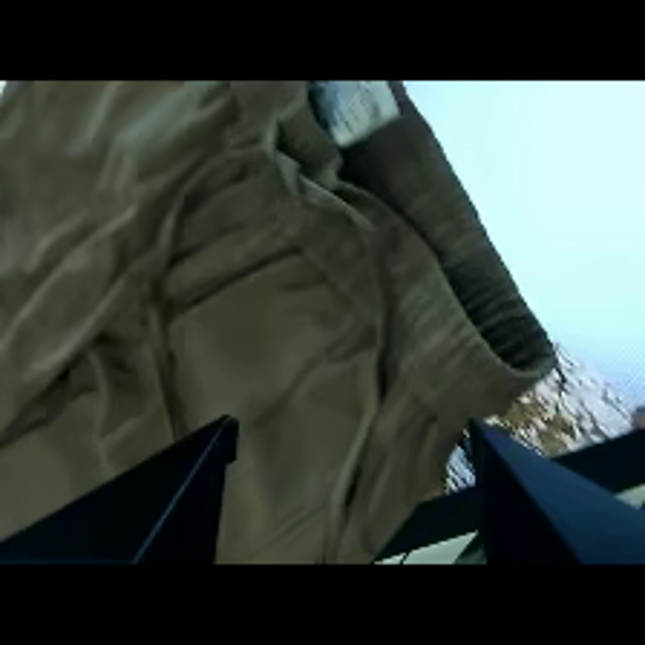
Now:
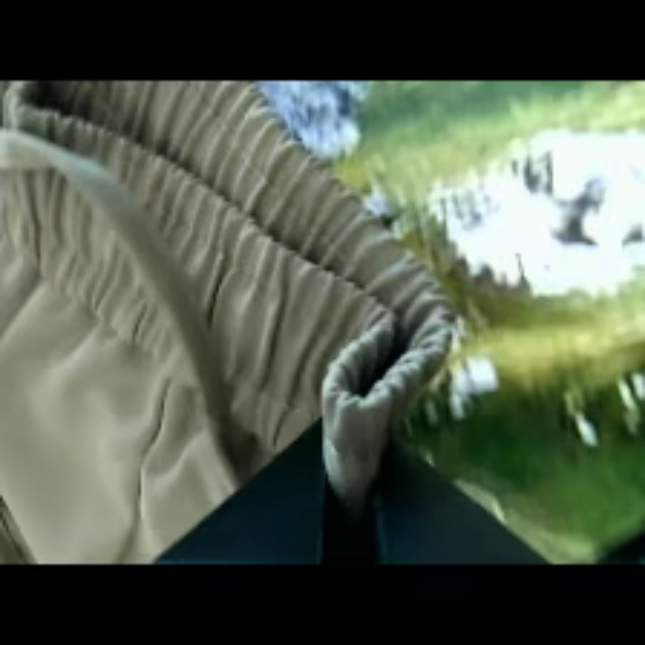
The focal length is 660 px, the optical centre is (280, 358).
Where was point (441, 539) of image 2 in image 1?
on the gripper
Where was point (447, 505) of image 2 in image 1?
on the gripper
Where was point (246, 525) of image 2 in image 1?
on the gripper
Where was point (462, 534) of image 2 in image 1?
on the gripper
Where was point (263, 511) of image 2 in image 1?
on the gripper
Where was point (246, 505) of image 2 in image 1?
on the gripper
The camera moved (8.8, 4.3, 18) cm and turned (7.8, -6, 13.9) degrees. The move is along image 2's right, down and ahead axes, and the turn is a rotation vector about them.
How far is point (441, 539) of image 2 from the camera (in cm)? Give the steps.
In image 1: it moves with the camera, so can't triangulate
Depth ≈ 10.5 cm
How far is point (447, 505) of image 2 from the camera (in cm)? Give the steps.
In image 1: it moves with the camera, so can't triangulate
Depth ≈ 11.6 cm
